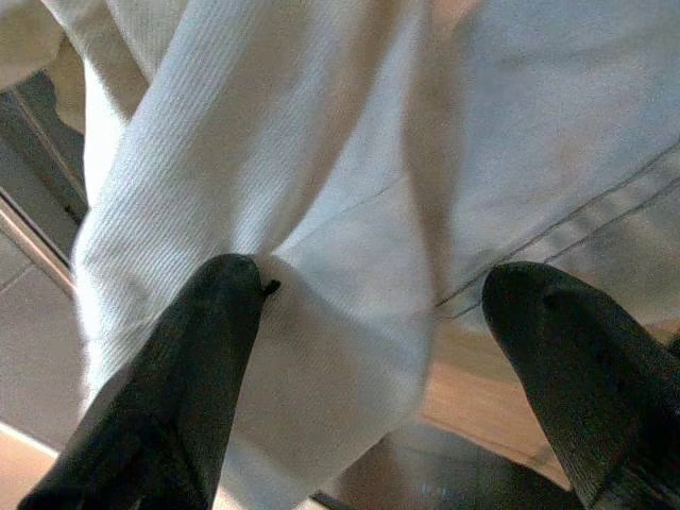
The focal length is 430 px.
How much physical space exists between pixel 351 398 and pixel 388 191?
54 millimetres

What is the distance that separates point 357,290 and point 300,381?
26 mm

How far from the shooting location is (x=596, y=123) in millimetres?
94

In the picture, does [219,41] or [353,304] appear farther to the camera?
[353,304]

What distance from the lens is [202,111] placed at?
80 millimetres

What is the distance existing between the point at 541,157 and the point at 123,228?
92 mm

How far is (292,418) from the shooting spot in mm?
103

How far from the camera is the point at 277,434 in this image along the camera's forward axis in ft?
0.33

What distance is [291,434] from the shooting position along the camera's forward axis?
0.10m

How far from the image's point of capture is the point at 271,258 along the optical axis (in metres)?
0.10

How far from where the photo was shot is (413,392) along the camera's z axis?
113mm

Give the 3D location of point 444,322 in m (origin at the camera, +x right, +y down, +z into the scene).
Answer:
(0.028, 0.019, 0.114)

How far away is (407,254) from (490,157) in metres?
0.03

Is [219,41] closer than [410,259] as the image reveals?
Yes

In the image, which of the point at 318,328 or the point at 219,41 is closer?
the point at 219,41

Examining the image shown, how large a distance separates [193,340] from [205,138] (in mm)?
39

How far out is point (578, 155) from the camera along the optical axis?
9.7 cm

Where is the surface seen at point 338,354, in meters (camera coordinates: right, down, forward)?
(0.000, 0.027, 0.110)

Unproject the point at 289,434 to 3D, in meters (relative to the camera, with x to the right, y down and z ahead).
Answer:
(-0.012, 0.044, 0.102)

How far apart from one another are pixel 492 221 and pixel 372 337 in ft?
0.14

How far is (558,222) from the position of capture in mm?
102
